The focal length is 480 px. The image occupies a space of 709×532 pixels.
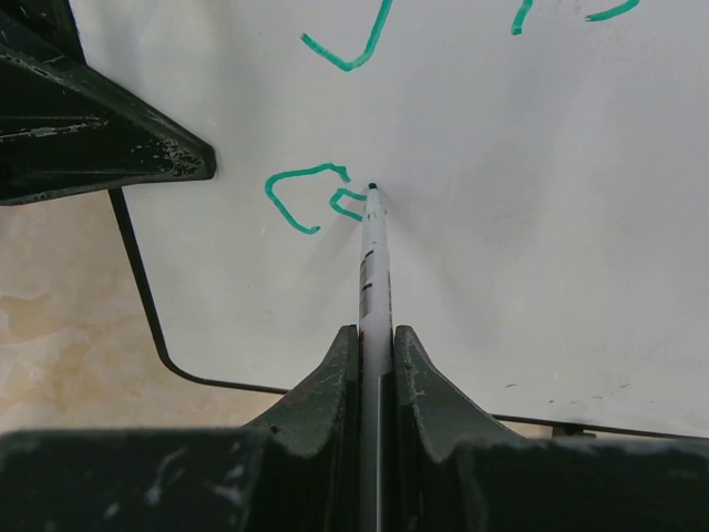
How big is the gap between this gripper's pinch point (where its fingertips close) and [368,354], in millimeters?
37

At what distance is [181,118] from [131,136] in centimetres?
1.8

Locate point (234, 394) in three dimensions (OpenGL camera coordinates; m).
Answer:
(-0.076, -0.082, -0.312)

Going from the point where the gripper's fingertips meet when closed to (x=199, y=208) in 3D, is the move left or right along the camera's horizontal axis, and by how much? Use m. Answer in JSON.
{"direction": "left", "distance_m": 0.072}

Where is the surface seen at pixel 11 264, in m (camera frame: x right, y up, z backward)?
(-0.213, 0.001, -0.316)

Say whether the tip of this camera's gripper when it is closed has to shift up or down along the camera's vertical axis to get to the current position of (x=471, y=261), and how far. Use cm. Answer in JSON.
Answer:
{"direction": "up", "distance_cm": 2.4}

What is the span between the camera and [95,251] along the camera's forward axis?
31.7cm

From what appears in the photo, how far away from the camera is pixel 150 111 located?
6.64 inches

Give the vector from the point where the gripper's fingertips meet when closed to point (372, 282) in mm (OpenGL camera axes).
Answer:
(-3, 16, -2)

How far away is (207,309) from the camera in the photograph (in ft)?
0.81

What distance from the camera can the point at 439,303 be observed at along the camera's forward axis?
0.23m

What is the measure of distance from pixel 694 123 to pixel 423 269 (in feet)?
0.38

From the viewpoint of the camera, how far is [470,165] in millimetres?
174

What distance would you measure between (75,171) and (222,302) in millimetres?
88

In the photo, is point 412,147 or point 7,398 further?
point 7,398

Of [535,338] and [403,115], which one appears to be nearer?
[403,115]

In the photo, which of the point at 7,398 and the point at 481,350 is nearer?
the point at 481,350

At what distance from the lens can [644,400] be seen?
270 millimetres

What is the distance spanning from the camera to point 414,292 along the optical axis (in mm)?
223

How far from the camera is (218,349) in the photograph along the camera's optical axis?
10.57 inches

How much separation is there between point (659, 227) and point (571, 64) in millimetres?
82

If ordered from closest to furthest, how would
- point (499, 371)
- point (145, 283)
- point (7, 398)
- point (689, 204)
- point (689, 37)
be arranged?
point (689, 37) < point (689, 204) < point (145, 283) < point (499, 371) < point (7, 398)

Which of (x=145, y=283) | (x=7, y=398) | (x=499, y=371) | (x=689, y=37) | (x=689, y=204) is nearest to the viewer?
(x=689, y=37)

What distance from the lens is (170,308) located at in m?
0.25

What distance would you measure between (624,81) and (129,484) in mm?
170

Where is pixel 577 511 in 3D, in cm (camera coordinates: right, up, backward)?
(1.4, -1.6, -2.9)

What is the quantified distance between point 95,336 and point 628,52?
32.1cm
